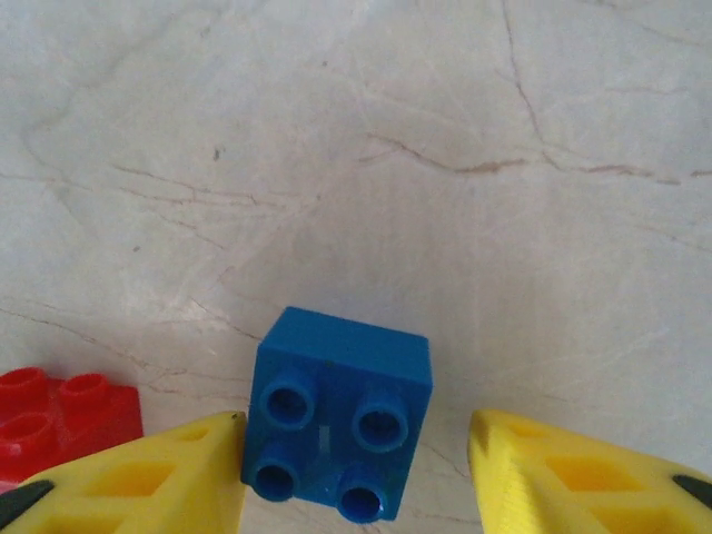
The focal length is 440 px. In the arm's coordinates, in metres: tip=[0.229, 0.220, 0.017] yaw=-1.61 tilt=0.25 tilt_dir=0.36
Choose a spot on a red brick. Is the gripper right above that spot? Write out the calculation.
Red brick: pixel (67, 413)
Where the gripper would land: (357, 433)
Gap right in the picture ≈ -0.061 m
Gap up in the picture ≈ 0.006 m
Picture right, in the arm's axes = (cos(yaw), sin(yaw)) = (cos(-1.61), sin(-1.61)) = (-0.039, -0.999)
Picture up, in the arm's axes = (-sin(yaw), cos(yaw)) = (0.999, -0.039)
Move = gap right × picture right + gap up × picture up = -0.061 × (-0.039, -0.999) + 0.006 × (0.999, -0.039) = (0.008, 0.061) m
Goal = tip + move = (0.229, 0.220) + (0.008, 0.061) = (0.237, 0.281) m
Length of the move = √(0.008² + 0.061²) = 0.062 m
Lined up (within 0.02 m)? 0.062 ≥ 0.02, so no
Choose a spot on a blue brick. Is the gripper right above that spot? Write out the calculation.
Blue brick: pixel (339, 379)
Where the gripper would land: (357, 433)
Gap right in the picture ≈ -0.001 m
Gap up in the picture ≈ 0.020 m
Picture right, in the arm's axes = (cos(yaw), sin(yaw)) = (cos(-1.61), sin(-1.61)) = (-0.039, -0.999)
Picture up, in the arm's axes = (-sin(yaw), cos(yaw)) = (0.999, -0.039)
Move = gap right × picture right + gap up × picture up = -0.001 × (-0.039, -0.999) + 0.020 × (0.999, -0.039) = (0.020, 0.000) m
Goal = tip + move = (0.229, 0.220) + (0.020, 0.000) = (0.249, 0.220) m
Length of the move = √(0.020² + 0.000²) = 0.02000 m
Lined up (within 0.02 m)? 0.02000 ≥ 0.02, so no
